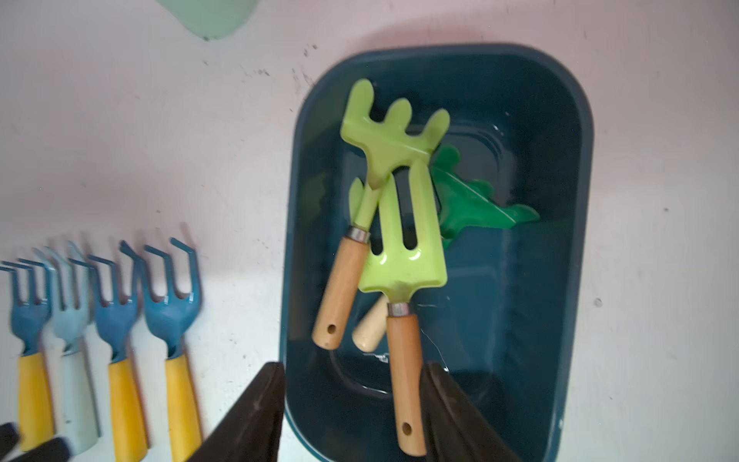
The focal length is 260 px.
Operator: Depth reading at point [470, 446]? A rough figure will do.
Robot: About 6 cm
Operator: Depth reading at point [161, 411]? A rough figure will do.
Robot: About 28 cm
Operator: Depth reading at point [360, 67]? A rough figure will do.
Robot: About 17 cm
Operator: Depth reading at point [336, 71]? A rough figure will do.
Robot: About 17 cm
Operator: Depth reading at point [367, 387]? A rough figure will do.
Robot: About 22 cm
